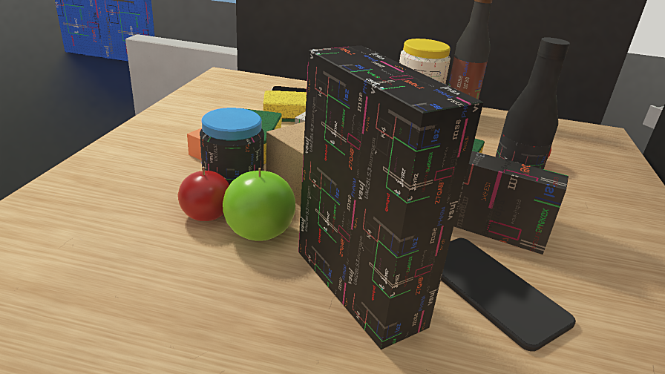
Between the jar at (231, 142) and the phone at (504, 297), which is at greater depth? the jar
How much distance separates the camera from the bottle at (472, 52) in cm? approx. 87.7 cm
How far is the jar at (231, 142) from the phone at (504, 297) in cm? approx. 35.7 cm
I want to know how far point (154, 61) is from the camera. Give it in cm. approx. 228.6 cm
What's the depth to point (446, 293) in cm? approx. 52.3 cm
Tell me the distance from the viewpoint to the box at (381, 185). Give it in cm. approx. 39.4 cm
